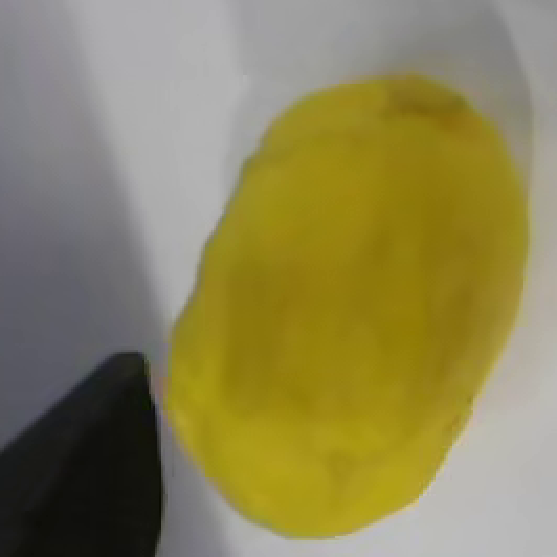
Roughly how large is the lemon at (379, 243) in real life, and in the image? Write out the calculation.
Actual size: about 7.0 cm
Endpoints: (248, 515), (452, 93)
Apparent size = sqrt((452 - 248)^2 + (515 - 93)^2) = 469 px
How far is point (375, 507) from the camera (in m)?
0.147
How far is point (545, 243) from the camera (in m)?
0.169
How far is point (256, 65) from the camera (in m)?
0.180
